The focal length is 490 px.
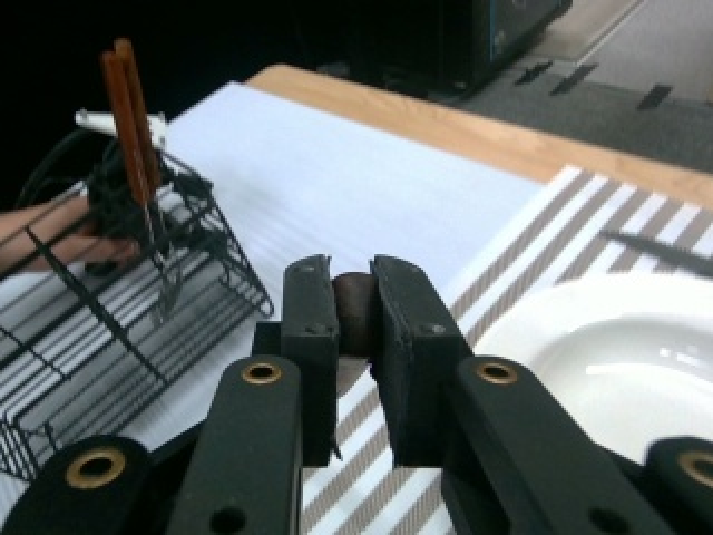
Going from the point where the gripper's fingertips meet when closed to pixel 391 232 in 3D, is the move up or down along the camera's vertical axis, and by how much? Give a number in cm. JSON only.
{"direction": "up", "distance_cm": 3.7}

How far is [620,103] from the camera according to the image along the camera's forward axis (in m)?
1.570

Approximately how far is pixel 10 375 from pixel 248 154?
33.4 cm

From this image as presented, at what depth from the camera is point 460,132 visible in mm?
541

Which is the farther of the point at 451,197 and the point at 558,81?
the point at 558,81

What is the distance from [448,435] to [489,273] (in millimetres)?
317

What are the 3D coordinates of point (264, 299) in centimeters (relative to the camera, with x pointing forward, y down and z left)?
(39.5, 2.7, 7.7)

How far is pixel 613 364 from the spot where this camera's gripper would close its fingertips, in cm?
25.5

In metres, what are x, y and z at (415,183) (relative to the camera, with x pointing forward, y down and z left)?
(0.467, -0.079, -0.055)

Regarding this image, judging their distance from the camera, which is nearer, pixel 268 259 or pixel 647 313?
pixel 647 313

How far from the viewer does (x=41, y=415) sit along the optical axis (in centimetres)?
36.7

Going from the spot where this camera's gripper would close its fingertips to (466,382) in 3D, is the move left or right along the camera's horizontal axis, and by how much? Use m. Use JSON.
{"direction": "right", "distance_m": 0.018}

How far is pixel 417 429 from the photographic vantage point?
0.081 meters

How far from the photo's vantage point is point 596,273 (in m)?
0.364

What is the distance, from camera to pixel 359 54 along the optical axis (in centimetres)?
172.8

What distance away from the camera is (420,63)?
5.659ft

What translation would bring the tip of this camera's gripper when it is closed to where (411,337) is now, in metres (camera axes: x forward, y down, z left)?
(-0.035, 0.005, -0.010)

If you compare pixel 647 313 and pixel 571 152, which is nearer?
pixel 647 313

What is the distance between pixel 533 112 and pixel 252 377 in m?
1.745

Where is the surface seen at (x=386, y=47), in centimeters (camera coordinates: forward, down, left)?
(175.3, -78.9, -10.5)

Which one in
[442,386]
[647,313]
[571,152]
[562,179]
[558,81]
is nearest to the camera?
[442,386]

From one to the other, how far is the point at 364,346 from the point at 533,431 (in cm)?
3.9

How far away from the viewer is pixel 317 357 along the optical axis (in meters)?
0.077

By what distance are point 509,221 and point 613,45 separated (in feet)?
5.740

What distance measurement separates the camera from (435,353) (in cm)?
7.8

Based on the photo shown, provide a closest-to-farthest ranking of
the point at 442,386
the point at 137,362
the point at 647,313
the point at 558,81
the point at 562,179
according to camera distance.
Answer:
the point at 442,386, the point at 647,313, the point at 137,362, the point at 562,179, the point at 558,81

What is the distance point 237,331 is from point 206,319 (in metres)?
0.034
